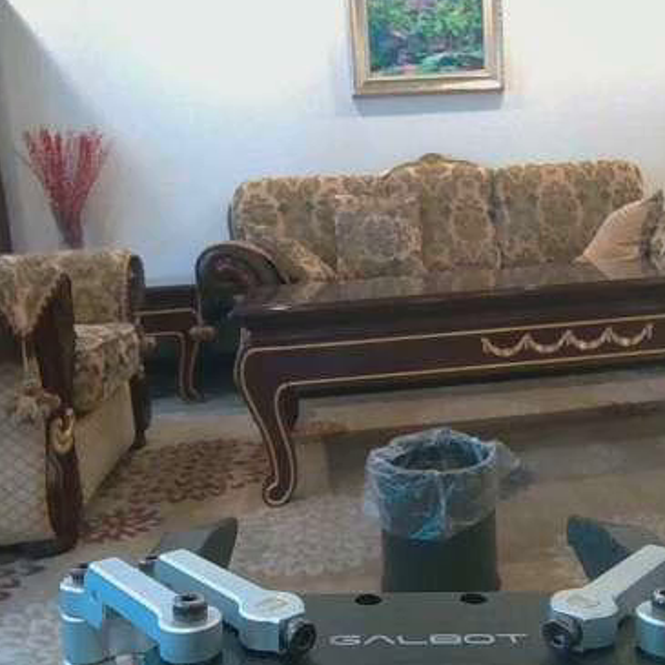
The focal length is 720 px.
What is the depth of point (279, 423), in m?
1.814
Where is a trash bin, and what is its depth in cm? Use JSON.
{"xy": [434, 480], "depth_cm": 121.5}
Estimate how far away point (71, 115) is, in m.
3.560
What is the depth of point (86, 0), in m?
3.476
